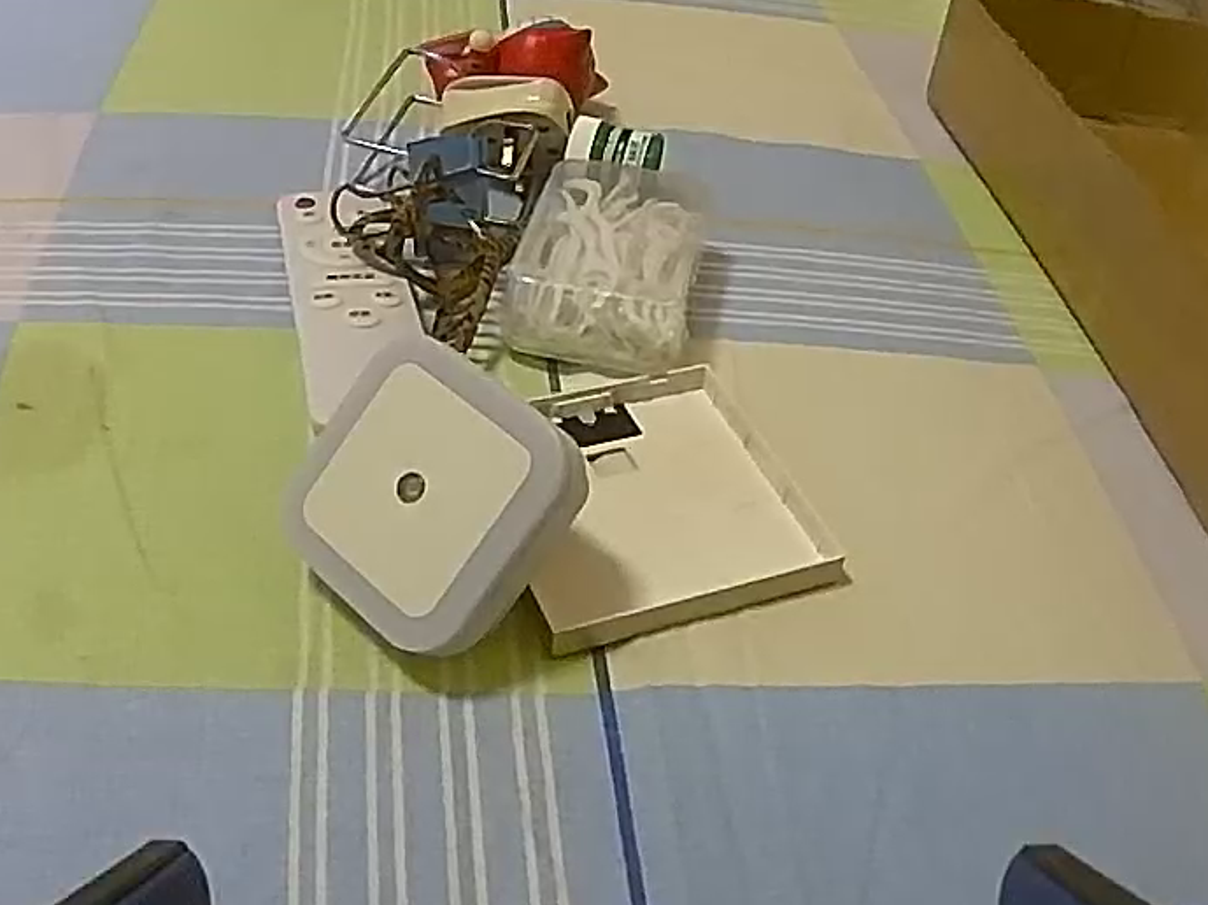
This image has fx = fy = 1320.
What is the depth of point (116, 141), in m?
0.48
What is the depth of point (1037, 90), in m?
0.48
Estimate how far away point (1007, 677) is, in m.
0.34
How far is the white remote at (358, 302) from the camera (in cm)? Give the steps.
Actual size: about 3.6 cm
Endpoints: (294, 312), (406, 295)
Size in the image = sqrt((406 - 294)^2 + (312 - 295)^2) = 113 px
Depth = focal length * actual size / size in the image = 1320 * 3.6 / 113 = 42.1 cm
